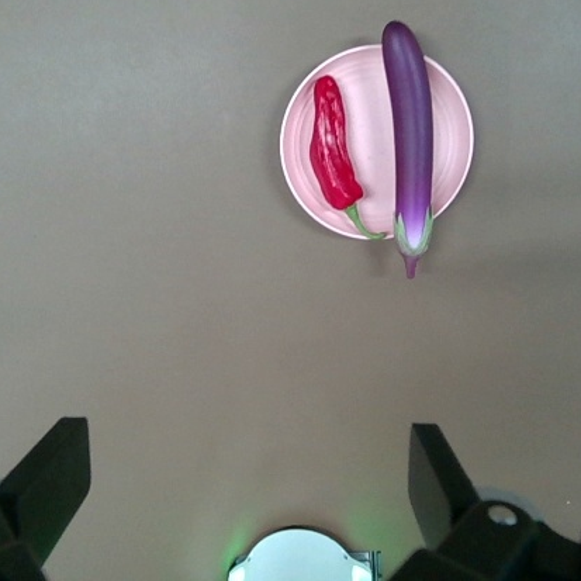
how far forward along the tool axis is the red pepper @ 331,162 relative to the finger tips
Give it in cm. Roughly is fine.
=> 41 cm forward.
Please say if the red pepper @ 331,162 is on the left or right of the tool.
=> That's right.
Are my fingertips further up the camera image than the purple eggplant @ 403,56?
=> No.
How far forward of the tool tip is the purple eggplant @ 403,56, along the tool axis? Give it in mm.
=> Something like 357 mm.
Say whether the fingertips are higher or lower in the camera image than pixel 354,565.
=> The fingertips are higher in the camera image.
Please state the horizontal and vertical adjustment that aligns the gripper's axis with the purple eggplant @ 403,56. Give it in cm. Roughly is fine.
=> You'd move 12 cm right and 21 cm up.
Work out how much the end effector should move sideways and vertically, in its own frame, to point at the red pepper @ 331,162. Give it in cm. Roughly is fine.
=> Shift 6 cm right and 12 cm up.
